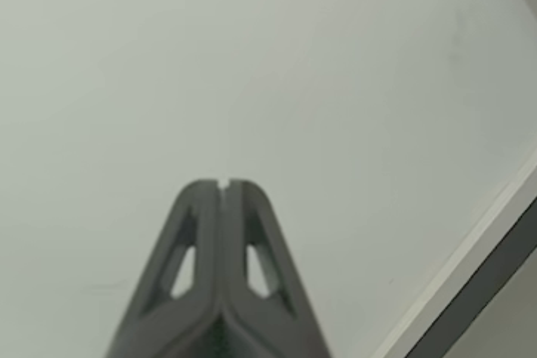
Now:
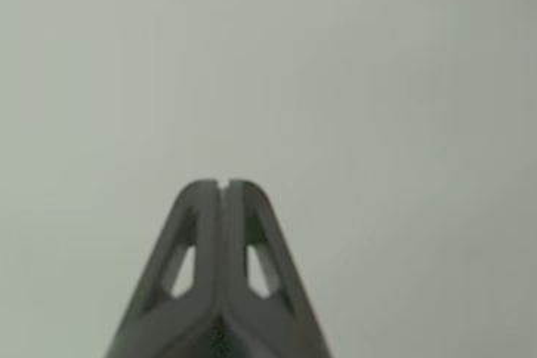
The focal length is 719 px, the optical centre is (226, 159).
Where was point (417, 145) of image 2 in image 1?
[287, 176]
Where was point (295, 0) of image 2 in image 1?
[226, 1]
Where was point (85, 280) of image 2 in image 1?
out of view
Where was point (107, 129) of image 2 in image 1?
out of view
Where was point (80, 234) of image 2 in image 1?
out of view
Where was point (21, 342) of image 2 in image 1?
out of view
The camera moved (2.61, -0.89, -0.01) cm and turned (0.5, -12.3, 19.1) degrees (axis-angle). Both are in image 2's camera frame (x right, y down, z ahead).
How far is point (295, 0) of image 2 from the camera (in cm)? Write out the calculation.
Same point in image 1: (226, 1)
Lens distortion: small
With the camera's turn undone = (226, 1) rotated by (-0.5, 12.3, -19.1) degrees = (328, -12)
Disparity in x = 328 - 295 = 33 px
Pixels from centre = 328 - 226 = 102 px
Depth = (focal length * move right - pixels from centre * move ahead) / disparity = (719 * 2.61 - 102 * (-0.01)) / 33 = (1876.59 - (-1.02)) / 33 = 1877.61 / 33 = 56.9 cm
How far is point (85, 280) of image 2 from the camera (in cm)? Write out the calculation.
Same point in image 1: out of view, so can't triangulate
Depth by eye ~ 66.3 cm
